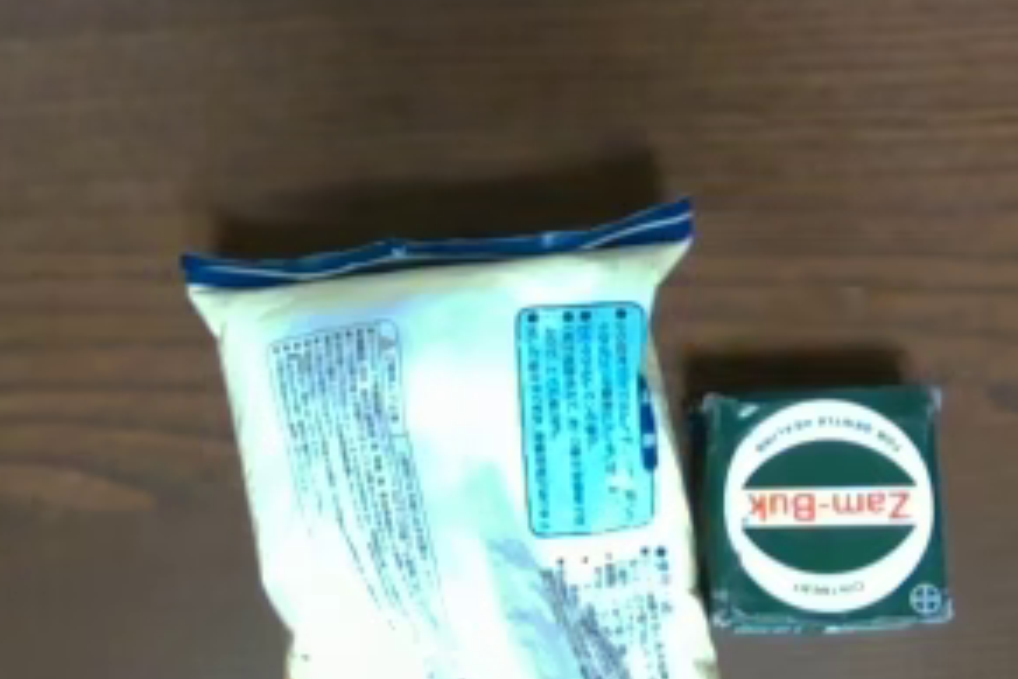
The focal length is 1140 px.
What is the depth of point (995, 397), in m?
0.325
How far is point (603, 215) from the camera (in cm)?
33.1
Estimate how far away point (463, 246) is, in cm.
30.2
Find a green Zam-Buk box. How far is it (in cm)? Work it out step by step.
Location: (823, 516)
Opposite edges: (816, 394), (830, 632)
Span in the image = √((830 − 816)² + (632 − 394)²) = 238 px
Actual span ≈ 6.2 cm
Distance from the camera = focal length × actual span / span in the image = 1140 × 6.2 / 238 = 29.7 cm
